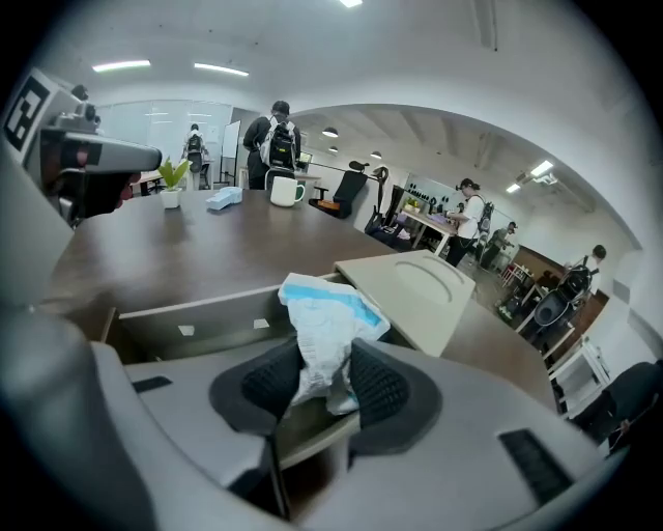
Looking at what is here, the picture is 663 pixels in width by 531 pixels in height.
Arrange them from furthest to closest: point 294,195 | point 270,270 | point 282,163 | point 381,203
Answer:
point 381,203
point 282,163
point 294,195
point 270,270

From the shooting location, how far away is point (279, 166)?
1270mm

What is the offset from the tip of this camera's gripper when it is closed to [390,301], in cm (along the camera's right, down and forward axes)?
(5.8, -2.0, 1.8)

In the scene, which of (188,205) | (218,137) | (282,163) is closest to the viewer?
(188,205)

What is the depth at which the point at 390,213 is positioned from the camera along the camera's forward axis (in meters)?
2.023

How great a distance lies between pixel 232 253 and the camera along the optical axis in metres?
0.237

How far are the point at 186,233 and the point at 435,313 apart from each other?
41.5 cm

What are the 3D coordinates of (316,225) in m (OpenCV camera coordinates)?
(-0.038, -0.106, 0.437)

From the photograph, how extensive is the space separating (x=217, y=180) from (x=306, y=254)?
17.342ft

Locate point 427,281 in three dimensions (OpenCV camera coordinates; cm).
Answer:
(12.3, 2.4, 17.7)

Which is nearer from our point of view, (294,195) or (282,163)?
(294,195)

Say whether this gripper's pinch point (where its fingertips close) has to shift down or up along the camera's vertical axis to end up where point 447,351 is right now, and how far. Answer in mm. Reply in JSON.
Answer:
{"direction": "down", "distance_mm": 75}

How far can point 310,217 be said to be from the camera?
19.35 inches

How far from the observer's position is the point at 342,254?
0.331 metres

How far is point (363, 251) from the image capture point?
0.374 metres

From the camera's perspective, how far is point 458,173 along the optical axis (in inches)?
150.06

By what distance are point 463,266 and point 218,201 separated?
188.39 inches

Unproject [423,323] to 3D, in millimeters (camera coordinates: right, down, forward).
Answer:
(76, 49, 111)

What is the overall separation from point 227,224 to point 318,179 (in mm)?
2764

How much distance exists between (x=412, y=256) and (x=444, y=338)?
0.499ft

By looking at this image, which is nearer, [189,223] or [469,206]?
[189,223]

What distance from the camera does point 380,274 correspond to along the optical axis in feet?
0.516

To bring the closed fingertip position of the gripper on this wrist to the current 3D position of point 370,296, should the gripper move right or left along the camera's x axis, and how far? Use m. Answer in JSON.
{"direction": "right", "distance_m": 0.040}

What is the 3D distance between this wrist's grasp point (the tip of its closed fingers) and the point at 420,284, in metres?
0.129

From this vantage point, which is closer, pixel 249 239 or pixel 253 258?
pixel 253 258

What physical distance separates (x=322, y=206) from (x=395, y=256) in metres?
1.992

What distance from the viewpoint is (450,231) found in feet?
5.617
